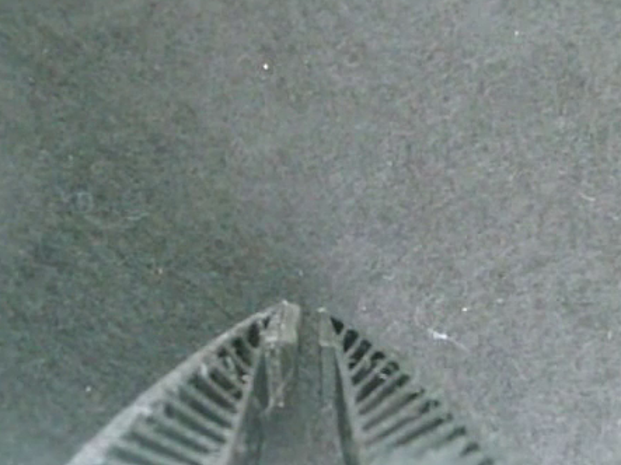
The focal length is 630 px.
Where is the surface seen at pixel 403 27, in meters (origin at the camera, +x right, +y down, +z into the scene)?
(0.022, -0.048, 0.148)

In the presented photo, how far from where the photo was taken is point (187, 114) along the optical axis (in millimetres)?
148

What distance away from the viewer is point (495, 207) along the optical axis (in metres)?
0.141

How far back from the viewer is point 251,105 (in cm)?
14.7

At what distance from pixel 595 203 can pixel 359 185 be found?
0.171 feet

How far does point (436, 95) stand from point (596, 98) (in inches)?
1.42

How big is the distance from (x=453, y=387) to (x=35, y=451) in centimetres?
8.8

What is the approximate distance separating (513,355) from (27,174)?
0.376 feet

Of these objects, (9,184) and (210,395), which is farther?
(9,184)

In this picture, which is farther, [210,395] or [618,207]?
[618,207]

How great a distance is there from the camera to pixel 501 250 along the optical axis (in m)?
0.140

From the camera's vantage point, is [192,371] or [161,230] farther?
[161,230]

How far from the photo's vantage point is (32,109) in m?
0.150

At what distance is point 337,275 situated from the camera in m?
0.141

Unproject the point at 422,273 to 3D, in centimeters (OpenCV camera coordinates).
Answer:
(2.5, 0.9, 14.0)

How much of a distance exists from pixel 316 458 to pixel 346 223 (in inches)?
1.97

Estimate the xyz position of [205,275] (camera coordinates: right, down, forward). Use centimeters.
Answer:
(-2.3, 0.9, 13.9)

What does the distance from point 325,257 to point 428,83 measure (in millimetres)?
47

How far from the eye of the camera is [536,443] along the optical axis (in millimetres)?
134

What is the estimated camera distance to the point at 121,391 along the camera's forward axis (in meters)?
0.133

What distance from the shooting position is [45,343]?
5.37 inches
